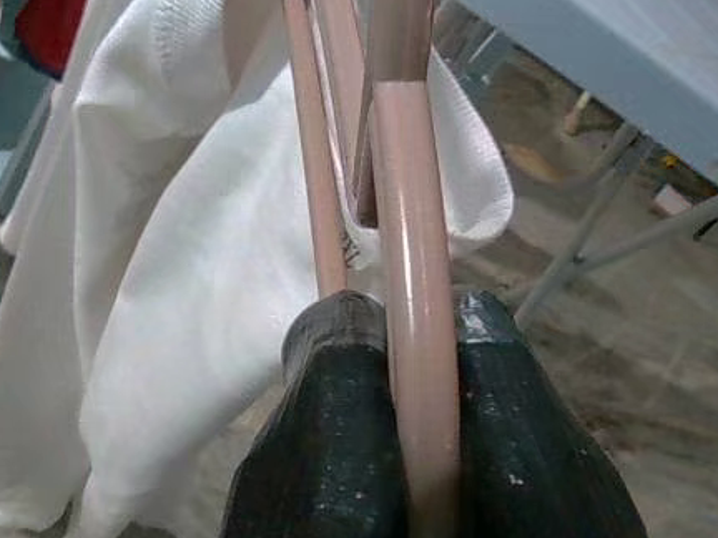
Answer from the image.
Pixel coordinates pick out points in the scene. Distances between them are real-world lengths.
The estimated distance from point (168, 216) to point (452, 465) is 7.9 in.
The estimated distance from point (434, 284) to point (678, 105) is 17.3 in.
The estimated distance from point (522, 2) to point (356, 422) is 16.5 in.
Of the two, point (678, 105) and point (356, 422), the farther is point (678, 105).
